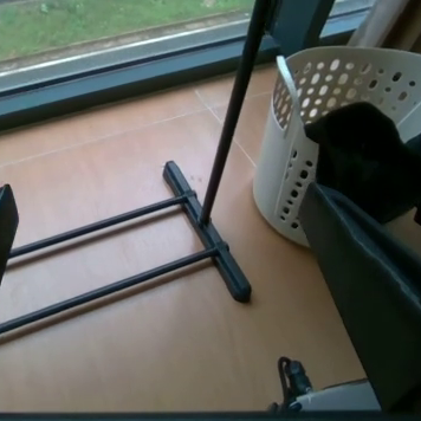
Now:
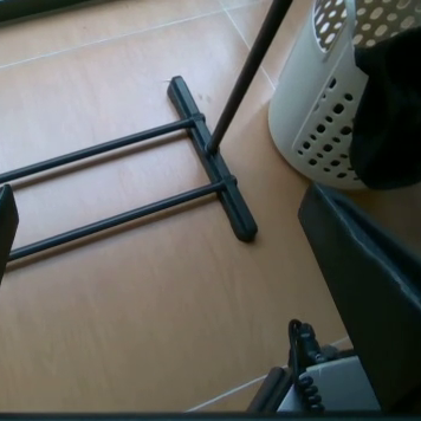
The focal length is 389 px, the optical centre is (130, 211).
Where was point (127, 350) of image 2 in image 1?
[133, 410]
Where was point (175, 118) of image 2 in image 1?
[170, 196]
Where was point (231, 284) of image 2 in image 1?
[231, 342]
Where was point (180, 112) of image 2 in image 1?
[174, 191]
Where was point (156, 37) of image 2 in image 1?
[151, 132]
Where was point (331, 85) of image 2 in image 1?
[294, 156]
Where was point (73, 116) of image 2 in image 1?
[81, 198]
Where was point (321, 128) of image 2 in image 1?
[294, 193]
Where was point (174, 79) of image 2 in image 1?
[167, 164]
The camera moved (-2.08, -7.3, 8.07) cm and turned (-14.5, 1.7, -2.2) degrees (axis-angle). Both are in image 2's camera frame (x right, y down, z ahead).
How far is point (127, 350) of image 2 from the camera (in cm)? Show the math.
In image 1: (133, 410)
Lens distortion: small
Without the rotation = (133, 410) rotated by (14.5, -1.7, 2.2) degrees = (116, 298)
Disparity in y = 298 - 350 = -52 px
Pixels from centre = 298 - 211 = 87 px
Depth = (focal length * move down - pixels from centre * move ahead) / disparity = (389 * (-7.3) - 87 * 8.07) / (-52) = (-2839.7 - 702.09) / (-52) = -3541.79 / (-52) = 68.1 cm
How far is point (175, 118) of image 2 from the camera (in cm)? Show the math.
In image 1: (170, 196)
Lens distortion: small
Without the rotation = (170, 196) rotated by (14.5, -1.7, 2.2) degrees = (162, 96)
Disparity in y = 96 - 118 = -22 px
Pixels from centre = 96 - 211 = -115 px
Depth = (focal length * move down - pixels from centre * move ahead) / disparity = (389 * (-7.3) - (-115) * 8.07) / (-22) = (-2839.7 - (-928.05)) / (-22) = -1911.65 / (-22) = 86.9 cm
